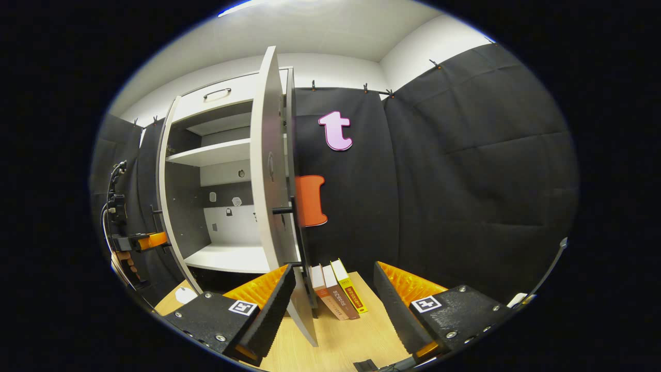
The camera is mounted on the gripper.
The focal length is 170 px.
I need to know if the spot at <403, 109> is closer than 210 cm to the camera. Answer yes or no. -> Yes.
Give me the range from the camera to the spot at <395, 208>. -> ~97.2 cm.
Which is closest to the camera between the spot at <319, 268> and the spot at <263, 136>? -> The spot at <263, 136>.
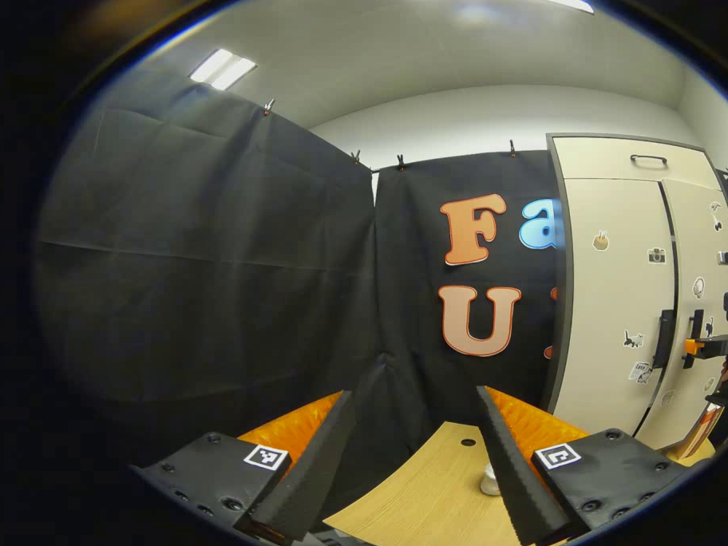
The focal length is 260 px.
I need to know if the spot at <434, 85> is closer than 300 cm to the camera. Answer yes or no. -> Yes.
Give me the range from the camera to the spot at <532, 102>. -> ~129.1 cm.
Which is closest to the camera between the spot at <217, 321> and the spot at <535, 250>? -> The spot at <217, 321>.
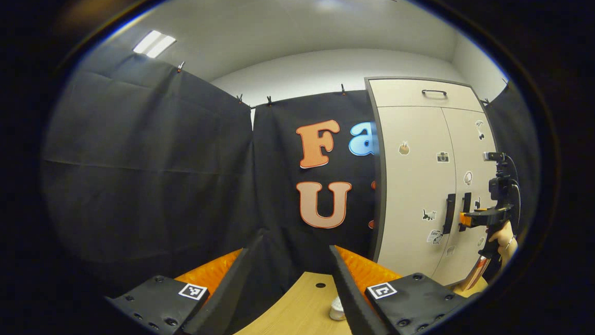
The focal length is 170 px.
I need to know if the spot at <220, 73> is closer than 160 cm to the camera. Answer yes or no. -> No.
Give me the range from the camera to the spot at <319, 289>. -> ~72.8 cm.
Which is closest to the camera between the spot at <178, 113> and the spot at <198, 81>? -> The spot at <178, 113>.
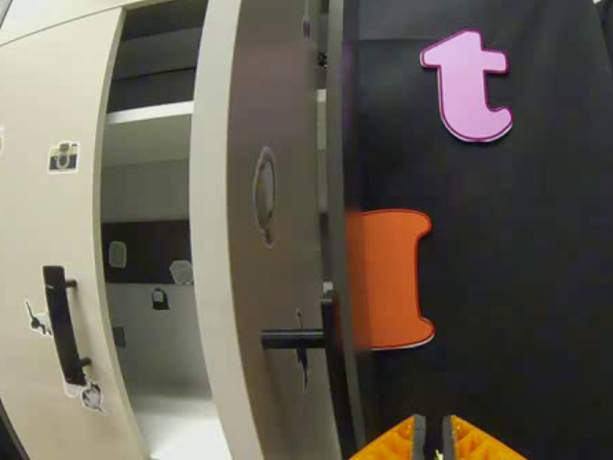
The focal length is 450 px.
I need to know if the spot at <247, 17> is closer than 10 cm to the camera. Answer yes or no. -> No.
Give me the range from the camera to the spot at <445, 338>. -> ~79.6 cm.
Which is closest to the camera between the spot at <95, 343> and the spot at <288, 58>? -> The spot at <288, 58>.
